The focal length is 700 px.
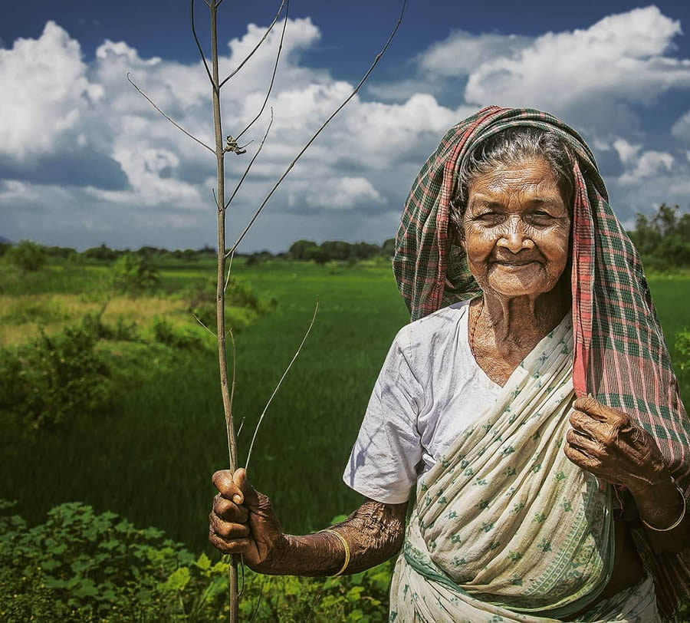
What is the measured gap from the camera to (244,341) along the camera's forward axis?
38.4ft

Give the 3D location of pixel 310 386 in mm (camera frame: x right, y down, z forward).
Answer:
(-393, 860, 8000)

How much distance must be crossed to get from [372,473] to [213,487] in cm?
353

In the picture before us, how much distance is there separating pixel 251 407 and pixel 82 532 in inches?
122

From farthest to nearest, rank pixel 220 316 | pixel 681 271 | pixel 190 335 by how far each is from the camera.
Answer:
pixel 190 335
pixel 681 271
pixel 220 316

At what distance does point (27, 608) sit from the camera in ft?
10.3

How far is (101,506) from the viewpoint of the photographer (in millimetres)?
4887

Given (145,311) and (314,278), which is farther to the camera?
(314,278)

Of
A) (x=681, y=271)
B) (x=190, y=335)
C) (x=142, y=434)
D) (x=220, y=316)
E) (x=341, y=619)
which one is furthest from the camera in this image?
(x=190, y=335)

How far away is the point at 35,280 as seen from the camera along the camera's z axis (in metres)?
13.5

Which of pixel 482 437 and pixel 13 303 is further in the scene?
pixel 13 303

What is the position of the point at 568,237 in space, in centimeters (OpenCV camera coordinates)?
(54, -18, 168)

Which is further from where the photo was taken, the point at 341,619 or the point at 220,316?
the point at 341,619

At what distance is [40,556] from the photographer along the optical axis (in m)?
3.72

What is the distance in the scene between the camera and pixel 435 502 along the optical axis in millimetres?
1746

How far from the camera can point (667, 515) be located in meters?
1.61

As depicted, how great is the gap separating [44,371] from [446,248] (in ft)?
19.4

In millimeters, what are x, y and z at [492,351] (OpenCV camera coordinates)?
(382, 104, 1801)

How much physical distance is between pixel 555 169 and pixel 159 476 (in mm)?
4414

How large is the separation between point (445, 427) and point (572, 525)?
37 centimetres

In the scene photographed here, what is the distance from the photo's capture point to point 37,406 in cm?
653

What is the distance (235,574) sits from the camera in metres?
1.56

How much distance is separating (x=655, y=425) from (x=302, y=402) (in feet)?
19.0
